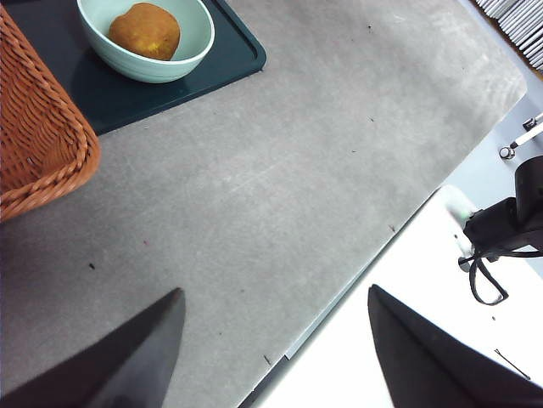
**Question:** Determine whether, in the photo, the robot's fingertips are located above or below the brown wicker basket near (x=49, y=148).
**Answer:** below

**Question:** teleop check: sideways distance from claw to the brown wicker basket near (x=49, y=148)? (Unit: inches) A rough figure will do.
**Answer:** 7 left

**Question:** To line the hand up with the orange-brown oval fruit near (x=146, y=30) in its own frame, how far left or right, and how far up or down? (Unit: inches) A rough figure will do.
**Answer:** 5 left, then 4 up

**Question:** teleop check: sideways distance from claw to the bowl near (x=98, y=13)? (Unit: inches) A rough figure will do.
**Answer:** 7 left

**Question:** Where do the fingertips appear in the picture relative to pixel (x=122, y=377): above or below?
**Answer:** above

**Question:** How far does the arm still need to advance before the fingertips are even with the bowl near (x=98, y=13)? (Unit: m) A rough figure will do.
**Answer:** 0.31

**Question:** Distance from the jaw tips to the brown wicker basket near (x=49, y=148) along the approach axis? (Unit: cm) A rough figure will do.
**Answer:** 18

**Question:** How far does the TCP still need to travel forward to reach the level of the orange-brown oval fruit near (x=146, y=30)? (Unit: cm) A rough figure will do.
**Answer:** 28

